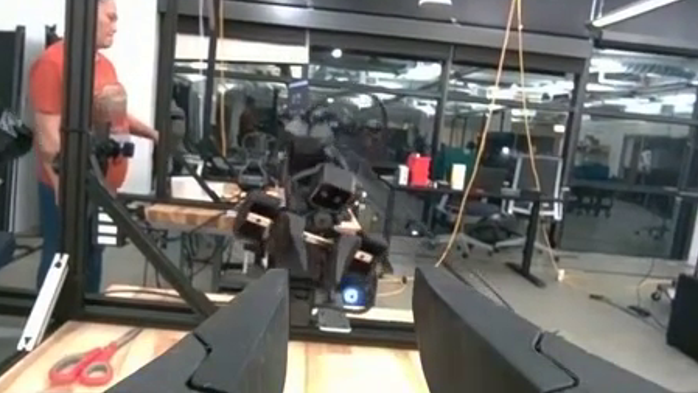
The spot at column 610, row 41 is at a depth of 195.6 in.
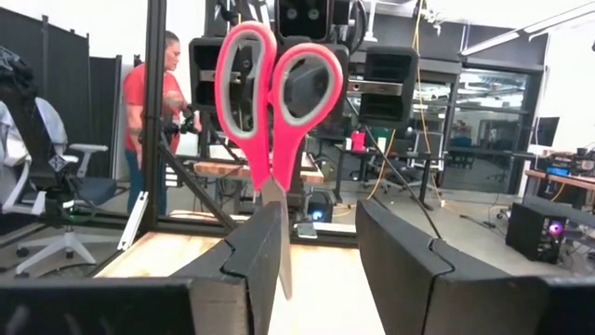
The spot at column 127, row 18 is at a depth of 139.1 in.
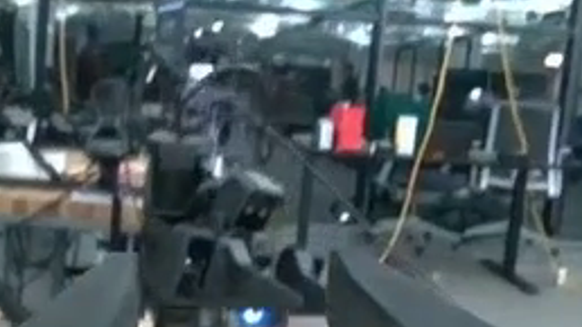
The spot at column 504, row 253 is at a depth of 196.2 in.
